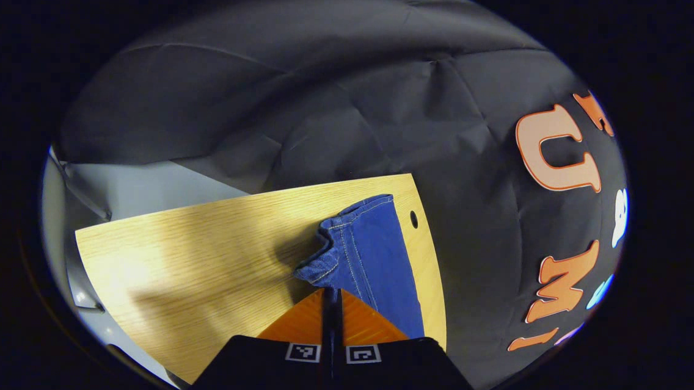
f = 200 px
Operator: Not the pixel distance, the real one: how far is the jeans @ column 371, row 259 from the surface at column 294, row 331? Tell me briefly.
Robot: Roughly 25.6 centimeters.
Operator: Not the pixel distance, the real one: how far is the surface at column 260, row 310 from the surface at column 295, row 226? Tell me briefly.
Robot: Roughly 11.5 centimeters.
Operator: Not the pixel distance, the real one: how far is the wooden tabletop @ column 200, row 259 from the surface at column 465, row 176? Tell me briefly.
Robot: Roughly 71.4 centimeters.
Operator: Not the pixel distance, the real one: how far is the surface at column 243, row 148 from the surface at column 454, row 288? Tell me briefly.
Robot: Roughly 114.4 centimeters.
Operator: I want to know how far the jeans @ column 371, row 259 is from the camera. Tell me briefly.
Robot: Roughly 31.5 centimeters from the viewpoint.
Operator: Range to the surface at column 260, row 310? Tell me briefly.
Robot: Somewhere near 14.5 centimeters.
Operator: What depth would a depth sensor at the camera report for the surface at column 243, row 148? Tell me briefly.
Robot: Roughly 73.9 centimeters from the viewpoint.
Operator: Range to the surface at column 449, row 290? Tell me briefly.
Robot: Looks like 68.0 centimeters.
